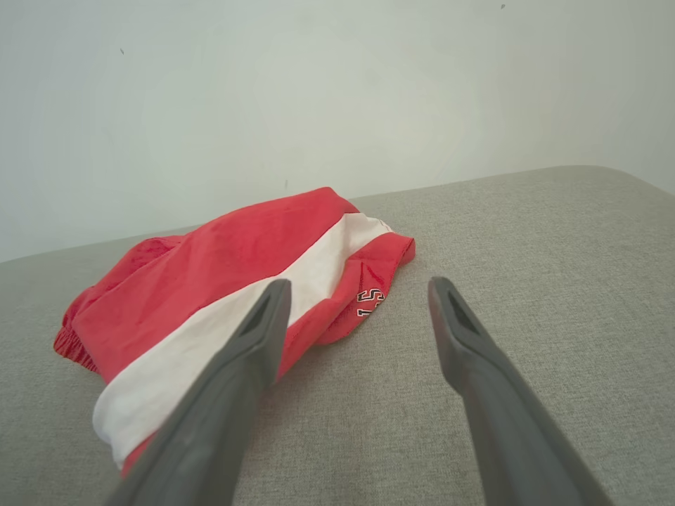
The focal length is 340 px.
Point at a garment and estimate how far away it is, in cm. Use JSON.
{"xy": [154, 318], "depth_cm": 19.0}
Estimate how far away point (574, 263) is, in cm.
26.9
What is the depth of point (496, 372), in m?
0.076
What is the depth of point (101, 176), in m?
0.605
